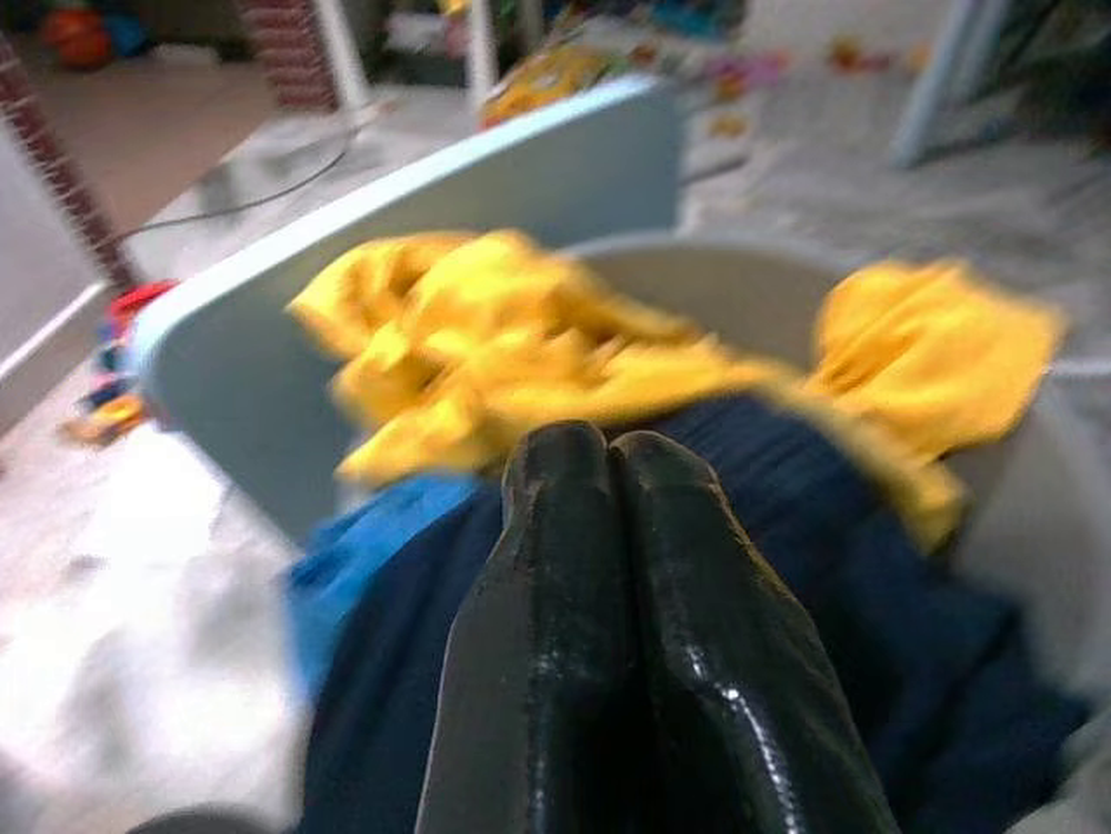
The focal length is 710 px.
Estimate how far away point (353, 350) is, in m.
0.308
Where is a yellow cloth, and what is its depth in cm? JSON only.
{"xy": [473, 339], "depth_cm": 27.1}
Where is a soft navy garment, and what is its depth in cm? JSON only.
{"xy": [962, 728], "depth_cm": 18.8}
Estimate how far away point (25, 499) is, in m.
1.041
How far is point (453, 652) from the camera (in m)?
0.063
